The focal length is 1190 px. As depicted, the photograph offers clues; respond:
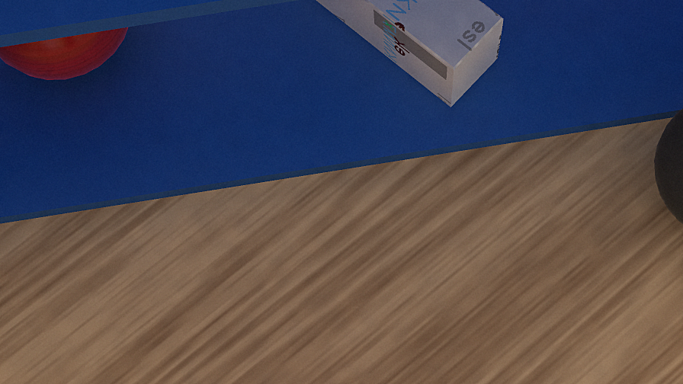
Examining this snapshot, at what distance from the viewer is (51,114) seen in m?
0.58

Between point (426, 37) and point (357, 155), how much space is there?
0.07 metres

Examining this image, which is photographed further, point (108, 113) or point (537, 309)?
point (108, 113)

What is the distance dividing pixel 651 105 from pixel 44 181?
0.957ft

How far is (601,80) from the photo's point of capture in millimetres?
571

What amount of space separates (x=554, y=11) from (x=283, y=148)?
5.92 inches

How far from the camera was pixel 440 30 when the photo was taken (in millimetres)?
538

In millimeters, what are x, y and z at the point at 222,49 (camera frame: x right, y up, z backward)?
(-59, 70, -588)

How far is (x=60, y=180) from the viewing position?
56.9 cm

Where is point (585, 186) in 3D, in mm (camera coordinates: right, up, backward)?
(115, 3, -562)

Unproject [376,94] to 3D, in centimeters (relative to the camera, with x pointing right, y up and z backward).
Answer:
(1.7, 4.7, -57.5)

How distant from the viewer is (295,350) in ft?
1.78

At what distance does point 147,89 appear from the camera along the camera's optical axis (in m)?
0.58

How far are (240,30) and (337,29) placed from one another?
0.05m

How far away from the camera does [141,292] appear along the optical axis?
0.56m

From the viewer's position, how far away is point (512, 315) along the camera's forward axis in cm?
54.2

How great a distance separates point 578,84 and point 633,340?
0.12m

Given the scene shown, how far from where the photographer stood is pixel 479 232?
557mm

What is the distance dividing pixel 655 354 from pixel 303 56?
0.714ft
